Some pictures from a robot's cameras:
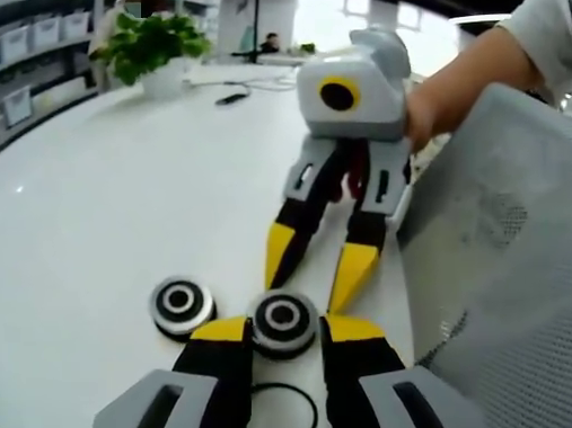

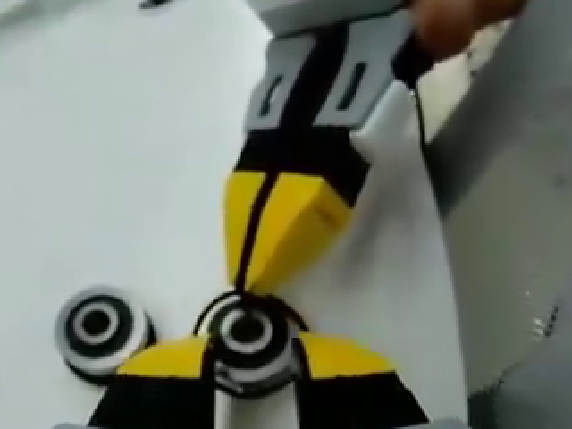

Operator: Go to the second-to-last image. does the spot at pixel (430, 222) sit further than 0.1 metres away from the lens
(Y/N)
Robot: Y
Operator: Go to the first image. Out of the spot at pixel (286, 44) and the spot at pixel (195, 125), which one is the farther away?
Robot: the spot at pixel (286, 44)
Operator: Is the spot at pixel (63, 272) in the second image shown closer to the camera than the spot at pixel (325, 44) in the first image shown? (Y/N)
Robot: Y
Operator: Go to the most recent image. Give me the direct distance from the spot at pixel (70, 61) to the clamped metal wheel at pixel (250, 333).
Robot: about 0.388 metres
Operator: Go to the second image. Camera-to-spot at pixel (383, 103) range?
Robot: about 0.140 metres
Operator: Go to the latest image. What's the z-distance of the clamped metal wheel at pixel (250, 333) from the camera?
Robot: about 0.144 metres
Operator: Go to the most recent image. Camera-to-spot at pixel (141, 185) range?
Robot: about 0.225 metres
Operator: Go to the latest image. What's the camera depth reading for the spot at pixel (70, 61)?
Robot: about 0.362 metres
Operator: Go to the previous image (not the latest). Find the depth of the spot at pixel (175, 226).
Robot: about 0.207 metres
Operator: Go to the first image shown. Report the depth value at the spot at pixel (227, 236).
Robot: about 0.203 metres
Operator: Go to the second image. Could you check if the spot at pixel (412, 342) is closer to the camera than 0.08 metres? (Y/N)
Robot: N
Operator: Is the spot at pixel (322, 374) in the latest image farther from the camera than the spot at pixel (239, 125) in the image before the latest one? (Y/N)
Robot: N
